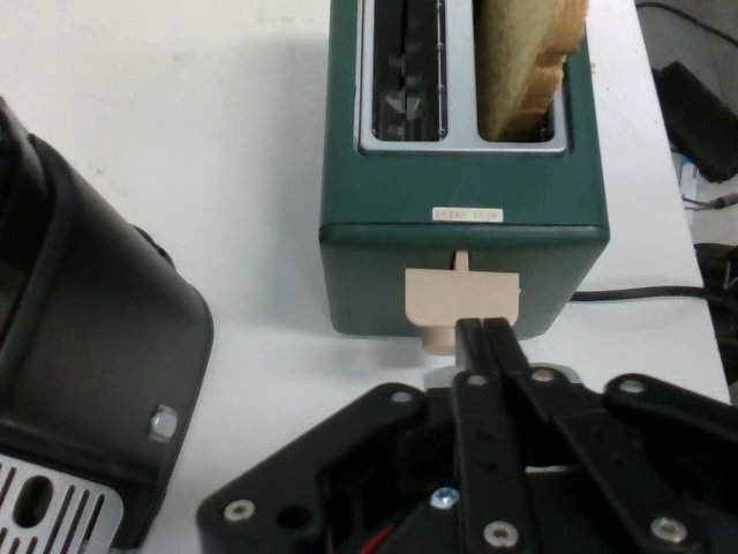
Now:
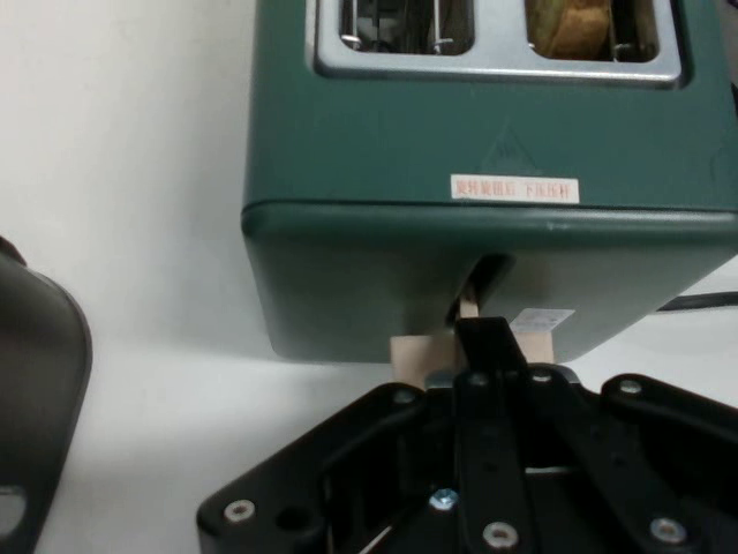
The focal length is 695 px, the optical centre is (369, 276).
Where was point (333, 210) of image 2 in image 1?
[368, 228]
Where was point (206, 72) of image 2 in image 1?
[285, 140]
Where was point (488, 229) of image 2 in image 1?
[452, 236]
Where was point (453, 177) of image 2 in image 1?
[434, 208]
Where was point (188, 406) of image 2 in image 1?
[276, 370]
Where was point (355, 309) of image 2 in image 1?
[385, 292]
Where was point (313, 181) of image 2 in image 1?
[356, 212]
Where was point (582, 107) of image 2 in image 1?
[508, 169]
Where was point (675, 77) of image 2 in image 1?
[563, 150]
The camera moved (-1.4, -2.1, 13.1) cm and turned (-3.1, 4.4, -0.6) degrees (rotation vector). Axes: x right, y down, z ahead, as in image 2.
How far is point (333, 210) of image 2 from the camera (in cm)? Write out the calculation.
Match in image 1: (368, 228)
Lens distortion: small
With the camera's turn undone = (368, 228) rotated by (3.1, -4.4, 0.6) degrees = (315, 190)
Parallax in y = 190 - 210 = -20 px
Pixels from centre = 190 - 276 = -86 px
Depth = (focal length * move down - pixels from centre * move ahead) / parallax = (695 * (-2.1) - (-86) * 13.1) / (-20) = (-1459.5 - (-1126.6)) / (-20) = -332.9 / (-20) = 16.6 cm
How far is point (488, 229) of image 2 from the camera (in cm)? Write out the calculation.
Match in image 1: (452, 236)
Lens distortion: small
With the camera's turn undone = (452, 236) rotated by (3.1, -4.4, 0.6) degrees = (399, 199)
Parallax in x = 399 - 488 = -89 px
Pixels from centre = 399 - 369 = 30 px
Depth = (focal length * move right - pixels from centre * move ahead) / parallax = (695 * (-1.4) - 30 * 13.1) / (-89) = (-973 - 393) / (-89) = -1366 / (-89) = 15.3 cm
